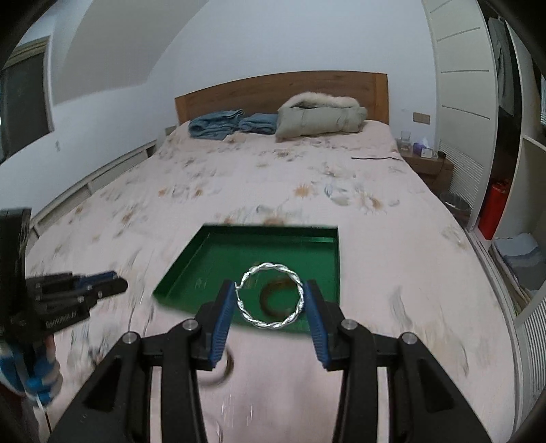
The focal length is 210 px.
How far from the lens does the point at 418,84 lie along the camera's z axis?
1.020 metres

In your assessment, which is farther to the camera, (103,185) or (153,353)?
(103,185)

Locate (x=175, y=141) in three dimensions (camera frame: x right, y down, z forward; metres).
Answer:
(-0.746, -0.693, 1.427)

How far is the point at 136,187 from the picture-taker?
907mm

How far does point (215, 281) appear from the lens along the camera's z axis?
0.360 meters

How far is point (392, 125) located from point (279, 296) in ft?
5.375

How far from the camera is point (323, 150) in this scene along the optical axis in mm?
952

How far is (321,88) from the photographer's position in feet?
4.178

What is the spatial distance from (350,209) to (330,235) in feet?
0.463

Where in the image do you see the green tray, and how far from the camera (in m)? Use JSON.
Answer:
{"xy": [212, 259], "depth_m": 0.411}

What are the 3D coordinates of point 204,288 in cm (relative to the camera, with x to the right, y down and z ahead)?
(-11.5, 10.5, 34.8)

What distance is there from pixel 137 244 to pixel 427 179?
5.313 feet

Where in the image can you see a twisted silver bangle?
(272,295)

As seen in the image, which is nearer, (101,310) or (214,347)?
(214,347)

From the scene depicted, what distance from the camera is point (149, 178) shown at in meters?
0.997

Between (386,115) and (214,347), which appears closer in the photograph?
(214,347)

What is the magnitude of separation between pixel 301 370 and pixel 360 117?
1.236 m

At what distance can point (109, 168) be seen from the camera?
146.4 cm

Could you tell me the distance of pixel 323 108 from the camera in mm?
1044
